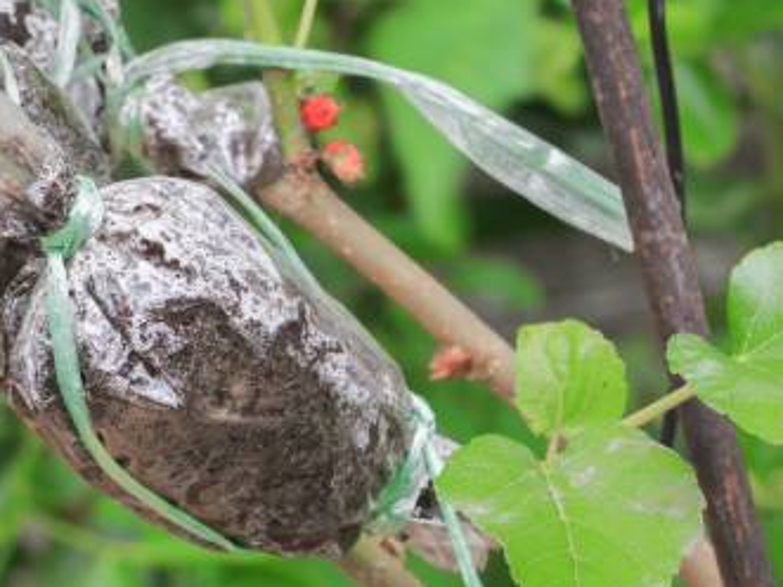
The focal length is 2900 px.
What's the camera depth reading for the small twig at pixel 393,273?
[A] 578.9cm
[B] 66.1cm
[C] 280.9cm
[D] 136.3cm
B
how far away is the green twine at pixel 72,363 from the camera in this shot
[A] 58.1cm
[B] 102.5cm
A
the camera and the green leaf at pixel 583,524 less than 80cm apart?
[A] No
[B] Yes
B
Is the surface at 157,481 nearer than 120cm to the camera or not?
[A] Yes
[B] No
A
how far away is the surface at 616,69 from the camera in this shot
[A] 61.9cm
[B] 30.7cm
A
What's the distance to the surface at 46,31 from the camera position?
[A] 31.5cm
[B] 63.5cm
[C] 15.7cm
B
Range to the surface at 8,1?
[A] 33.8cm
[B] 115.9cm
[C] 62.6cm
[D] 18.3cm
C
